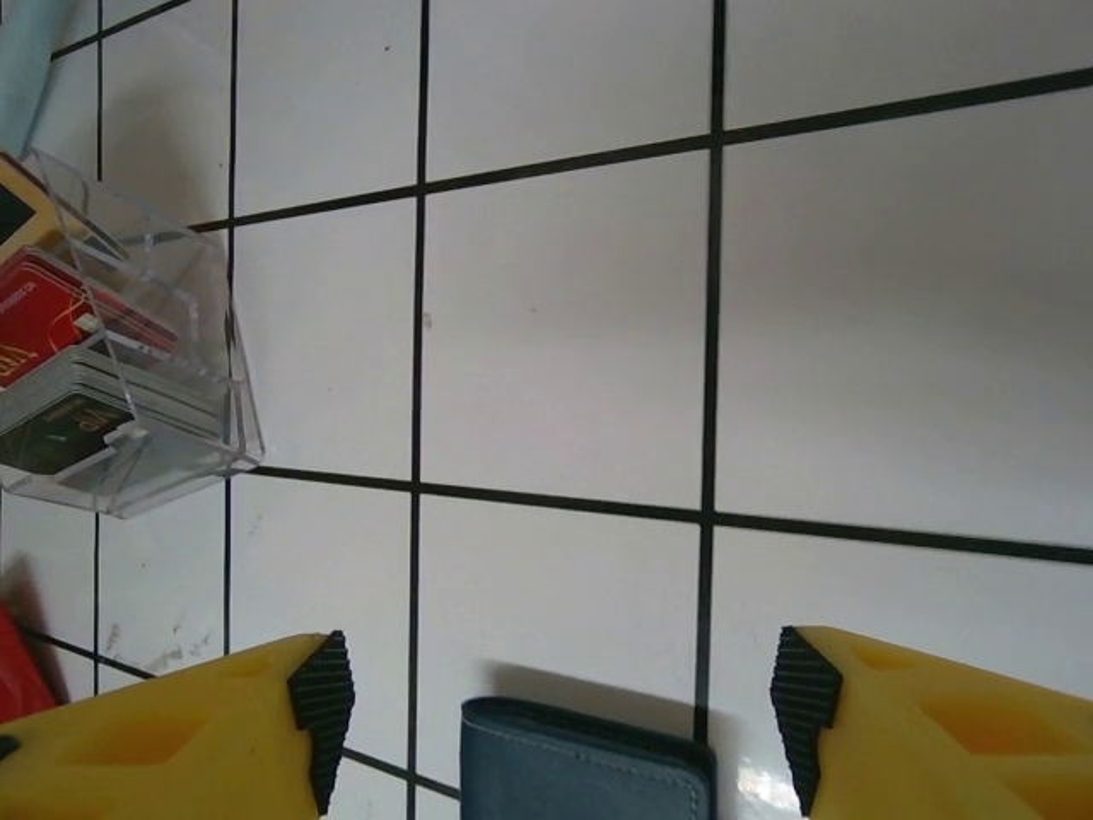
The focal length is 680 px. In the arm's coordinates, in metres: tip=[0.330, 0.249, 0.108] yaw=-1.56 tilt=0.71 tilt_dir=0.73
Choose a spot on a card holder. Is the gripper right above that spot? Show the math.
Card holder: pixel (586, 764)
Where the gripper would land: (739, 562)
Gap right in the picture ~ -0.040 m
Gap up in the picture ~ -0.055 m
Picture right, in the arm's axes = (cos(yaw), sin(yaw)) = (cos(-1.56), sin(-1.56)) = (0.011, -1.000)
Picture up, in the arm's axes = (-sin(yaw), cos(yaw)) = (1.000, 0.011)
Move = gap right * picture right + gap up * picture up = -0.040 * (0.011, -1.000) + (-0.055) * (1.000, 0.011) = (-0.055, 0.039) m
New position = tip + move = (0.330, 0.249) + (-0.055, 0.039) = (0.275, 0.288) m
Distance to move = sqrt((-0.055)**2 + 0.039**2) = 0.067 m
Lined up (within 0.02 m)? 0.067 >= 0.02, so no
